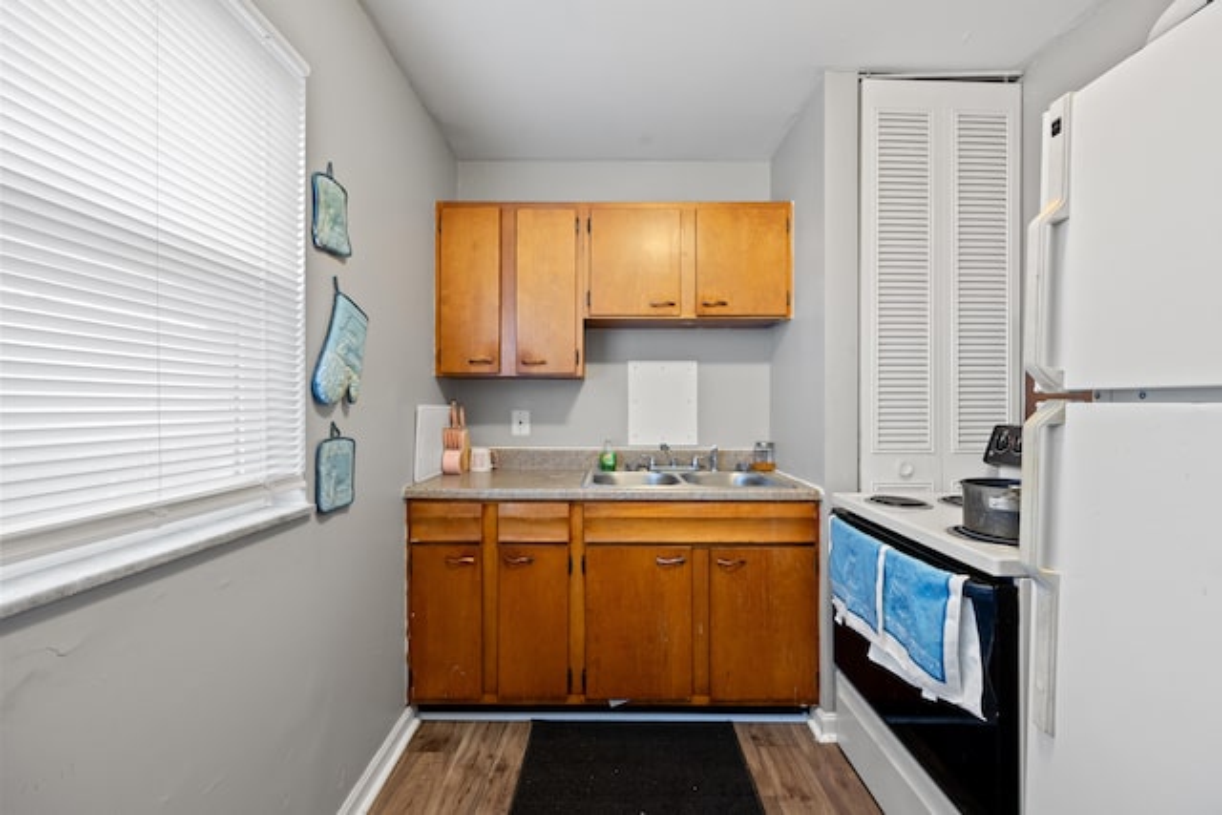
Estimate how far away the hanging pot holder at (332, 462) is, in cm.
152.5
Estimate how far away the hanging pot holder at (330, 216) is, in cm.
149.7
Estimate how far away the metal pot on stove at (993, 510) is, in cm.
132.5
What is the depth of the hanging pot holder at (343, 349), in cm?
155.8
